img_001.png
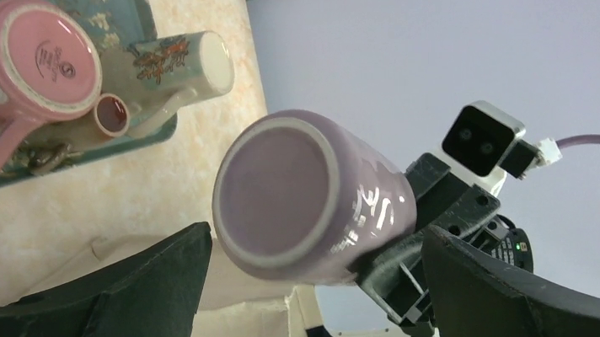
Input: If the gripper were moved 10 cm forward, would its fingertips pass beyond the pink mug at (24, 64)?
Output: No
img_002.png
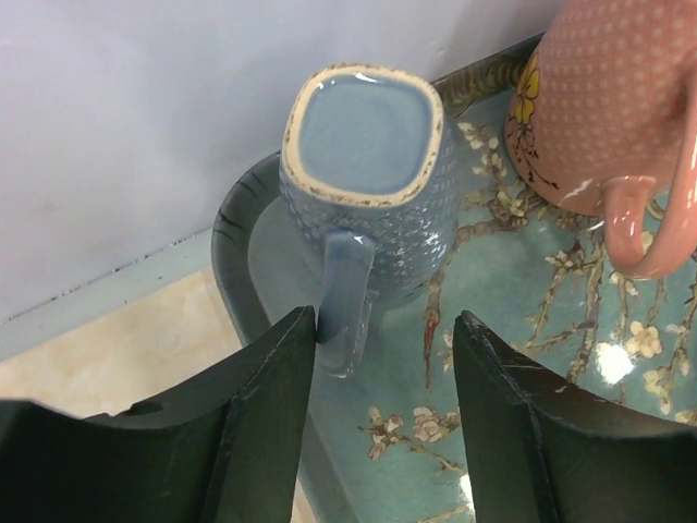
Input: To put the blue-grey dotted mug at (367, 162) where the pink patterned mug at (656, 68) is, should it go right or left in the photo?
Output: Right
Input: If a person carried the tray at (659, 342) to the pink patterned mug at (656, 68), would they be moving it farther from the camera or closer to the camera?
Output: Closer
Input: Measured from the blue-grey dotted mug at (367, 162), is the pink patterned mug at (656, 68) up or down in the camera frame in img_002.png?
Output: Up
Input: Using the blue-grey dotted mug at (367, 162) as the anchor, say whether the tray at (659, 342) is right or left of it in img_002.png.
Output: Right
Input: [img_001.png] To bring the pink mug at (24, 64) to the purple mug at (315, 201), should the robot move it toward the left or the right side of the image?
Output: Right
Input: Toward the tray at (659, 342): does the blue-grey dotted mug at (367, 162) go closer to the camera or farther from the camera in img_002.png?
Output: Farther
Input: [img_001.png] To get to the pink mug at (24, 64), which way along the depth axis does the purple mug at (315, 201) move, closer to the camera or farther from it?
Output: Farther
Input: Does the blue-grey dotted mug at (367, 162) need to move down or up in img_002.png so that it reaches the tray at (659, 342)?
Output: Down
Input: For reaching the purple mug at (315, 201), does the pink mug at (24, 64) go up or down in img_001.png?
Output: Down
